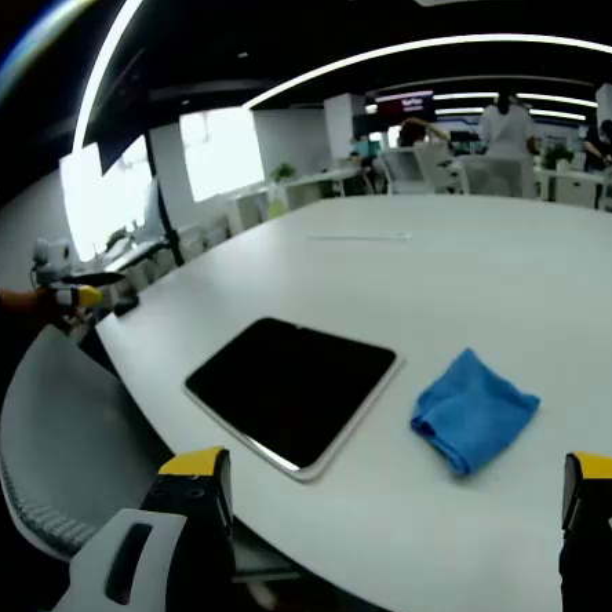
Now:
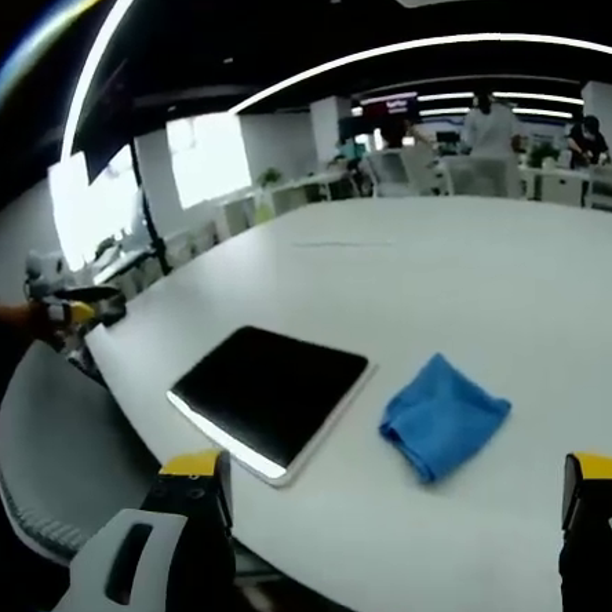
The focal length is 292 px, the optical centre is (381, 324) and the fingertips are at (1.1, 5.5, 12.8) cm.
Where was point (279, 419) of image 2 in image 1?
[305, 413]
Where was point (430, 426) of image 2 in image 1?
[463, 419]
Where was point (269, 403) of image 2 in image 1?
[294, 395]
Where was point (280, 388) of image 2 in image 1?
[305, 380]
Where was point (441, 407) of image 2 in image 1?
[472, 401]
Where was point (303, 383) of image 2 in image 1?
[329, 376]
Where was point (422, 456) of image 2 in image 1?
[456, 449]
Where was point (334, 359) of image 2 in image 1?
[361, 352]
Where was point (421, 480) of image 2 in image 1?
[454, 473]
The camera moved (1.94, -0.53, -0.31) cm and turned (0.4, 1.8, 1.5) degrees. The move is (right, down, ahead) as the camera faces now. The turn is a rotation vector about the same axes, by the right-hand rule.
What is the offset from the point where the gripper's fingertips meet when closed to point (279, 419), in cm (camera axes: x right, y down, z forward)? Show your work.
Same point in image 1: (305, 413)
Lens distortion: too large to triangulate
Estimated depth ≈ 24.5 cm
Right of the camera ≈ -9.4 cm
Down from the camera ≈ 8.7 cm
From the fingertips = (right, down, depth) - fingertips = (-9.4, 8.7, 24.5) - (1.1, 5.5, 12.8) = (-10.5, 3.2, 11.7) cm
Would closing now pinch that exact spot? no
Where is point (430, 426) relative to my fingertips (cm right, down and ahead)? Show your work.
Same point in image 1: (463, 419)
Lens distortion: too large to triangulate
Estimated depth ≈ 20.8 cm
Right of the camera ≈ 3.7 cm
Down from the camera ≈ 7.7 cm
From the fingertips = (right, down, depth) - fingertips = (3.7, 7.7, 20.8) - (1.1, 5.5, 12.8) = (2.6, 2.2, 8.0) cm
Would closing now pinch that exact spot? no
